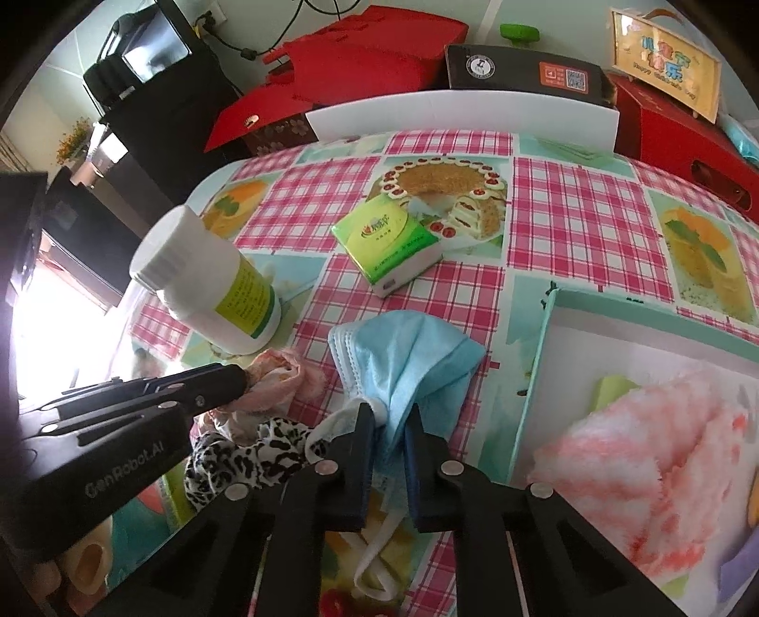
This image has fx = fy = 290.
How far would I have to move to get from the white board at (x=465, y=116) to the white bottle at (x=209, y=280) in a straight line? I need it in millimeters.
Approximately 306 mm.
How far apart, point to point, are the blue face mask at (x=408, y=351) and the leopard-print cloth at (x=247, y=456)? I need it in millimeters.
Approximately 85 mm.
Between the white board and the white bottle, which is further from where the shot was taken?
The white board.
Estimate the green tissue pack's real width, not how big it looks in the image. I need it in millimeters.
Approximately 45 mm.
